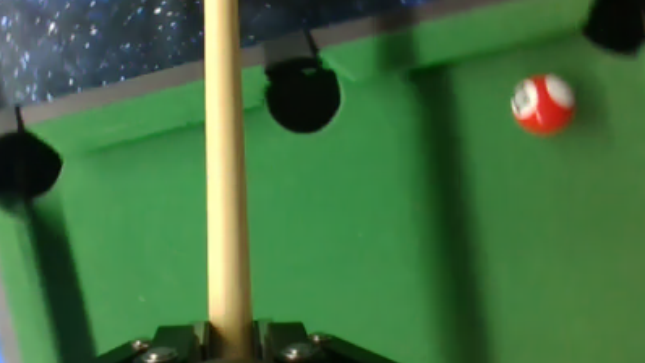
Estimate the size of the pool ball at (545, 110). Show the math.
Physical span ≈ 2.5 cm
Edge pixels: (534, 77), (553, 134)
Span in pixels = sqrt((553 - 534)^2 + (134 - 77)^2) = 60 px
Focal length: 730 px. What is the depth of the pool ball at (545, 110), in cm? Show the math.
Distance from the camera = focal length * physical span / span in pixels = 730 * 2.5 / 60 = 30.4 cm
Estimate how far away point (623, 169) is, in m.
0.323
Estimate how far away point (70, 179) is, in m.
0.367
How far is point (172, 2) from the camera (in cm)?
41.4
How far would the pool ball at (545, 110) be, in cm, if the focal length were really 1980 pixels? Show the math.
Distance from the camera = focal length * physical span / span in pixels = 1980 * 2.5 / 60 = 82.5 cm
